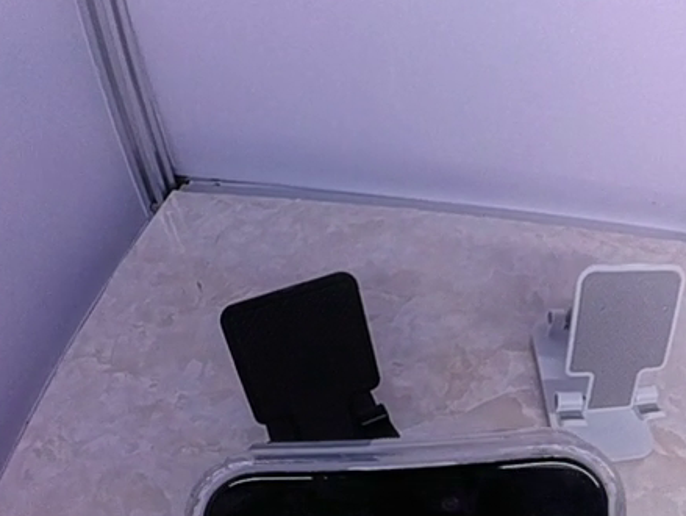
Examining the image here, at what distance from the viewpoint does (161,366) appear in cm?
38.4

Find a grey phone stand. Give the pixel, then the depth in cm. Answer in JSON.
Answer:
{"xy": [613, 360], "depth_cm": 28.0}

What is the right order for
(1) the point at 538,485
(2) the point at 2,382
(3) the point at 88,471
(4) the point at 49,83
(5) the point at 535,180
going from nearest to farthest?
(1) the point at 538,485 < (3) the point at 88,471 < (2) the point at 2,382 < (4) the point at 49,83 < (5) the point at 535,180

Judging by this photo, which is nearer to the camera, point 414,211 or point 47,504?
point 47,504

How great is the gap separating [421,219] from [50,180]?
322 mm

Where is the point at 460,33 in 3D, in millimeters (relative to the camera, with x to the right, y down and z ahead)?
(87, -174, 395)

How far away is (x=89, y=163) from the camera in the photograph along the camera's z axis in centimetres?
47.2

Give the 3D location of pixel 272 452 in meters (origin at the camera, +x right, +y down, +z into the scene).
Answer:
(-0.012, 0.032, 0.088)

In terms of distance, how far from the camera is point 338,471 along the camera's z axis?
84 millimetres

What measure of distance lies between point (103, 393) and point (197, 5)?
32.1cm

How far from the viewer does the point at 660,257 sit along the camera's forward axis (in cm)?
41.3

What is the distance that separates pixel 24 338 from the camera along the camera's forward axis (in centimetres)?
40.2

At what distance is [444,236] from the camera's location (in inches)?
17.78

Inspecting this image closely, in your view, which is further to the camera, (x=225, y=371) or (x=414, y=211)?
(x=414, y=211)

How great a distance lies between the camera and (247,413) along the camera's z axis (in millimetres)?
350

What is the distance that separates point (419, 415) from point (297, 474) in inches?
10.48

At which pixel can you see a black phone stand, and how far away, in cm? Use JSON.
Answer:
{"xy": [302, 354], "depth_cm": 26.8}

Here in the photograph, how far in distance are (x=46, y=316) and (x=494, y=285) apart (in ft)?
1.228

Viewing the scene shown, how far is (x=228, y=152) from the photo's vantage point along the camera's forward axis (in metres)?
0.546
